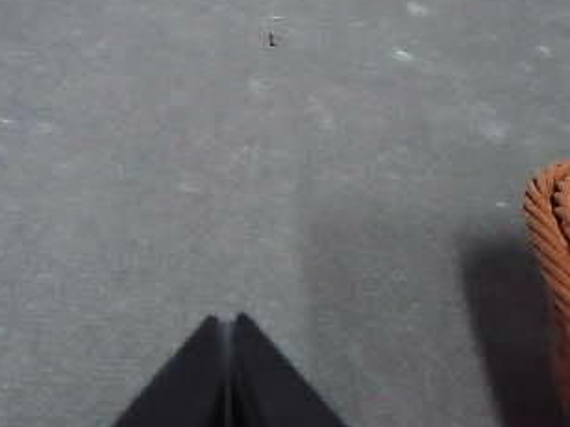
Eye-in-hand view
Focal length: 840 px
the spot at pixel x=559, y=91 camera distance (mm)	500
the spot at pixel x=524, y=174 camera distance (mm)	418
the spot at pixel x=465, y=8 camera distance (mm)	575
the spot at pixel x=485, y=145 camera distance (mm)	433
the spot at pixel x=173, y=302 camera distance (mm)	301
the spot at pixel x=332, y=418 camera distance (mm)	98
